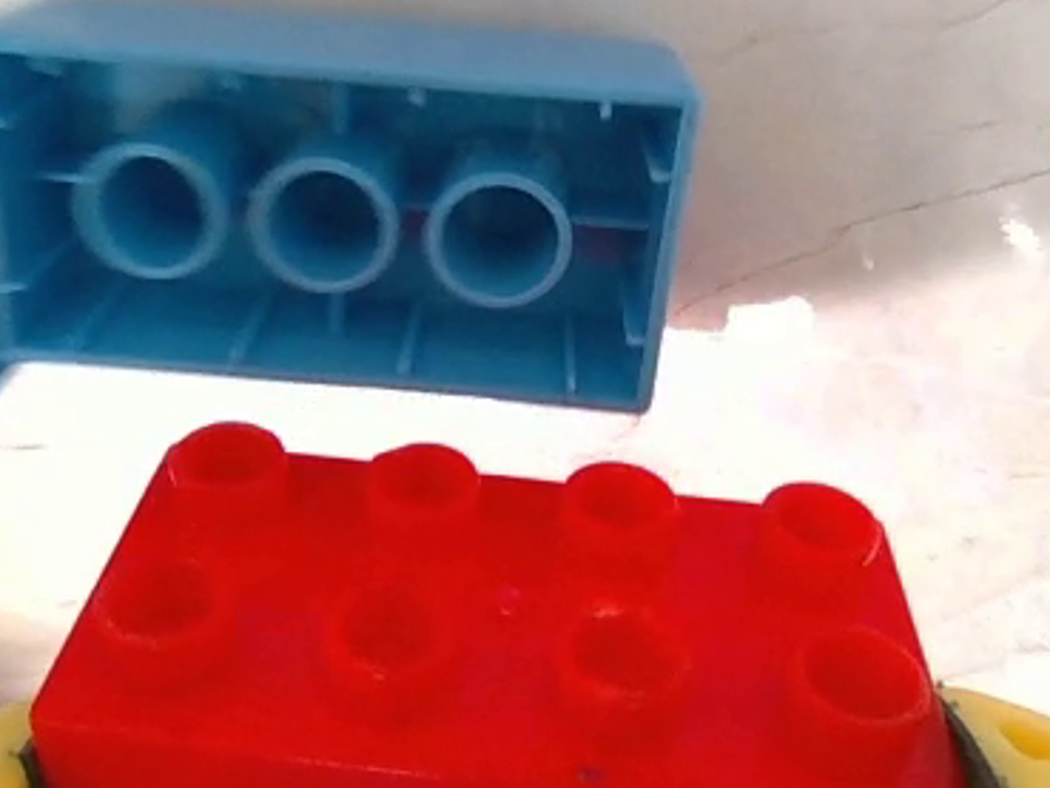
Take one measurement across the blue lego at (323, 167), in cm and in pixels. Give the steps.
Physical size ≈ 3.5 cm
Edge pixels: (305, 376), (336, 19)
Size in pixels = √((336 − 305)² + (376 − 19)²) = 358 px
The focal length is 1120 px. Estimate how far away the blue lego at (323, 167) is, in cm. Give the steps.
Distance from the camera = focal length × physical size ÷ size in pixels = 1120 × 3.5 ÷ 358 = 10.9 cm
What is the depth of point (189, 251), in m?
0.105
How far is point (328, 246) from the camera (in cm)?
10.7
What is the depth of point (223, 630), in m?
0.080
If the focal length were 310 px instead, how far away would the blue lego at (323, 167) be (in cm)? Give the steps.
Distance from the camera = focal length × physical size ÷ size in pixels = 310 × 3.5 ÷ 358 = 3.0 cm
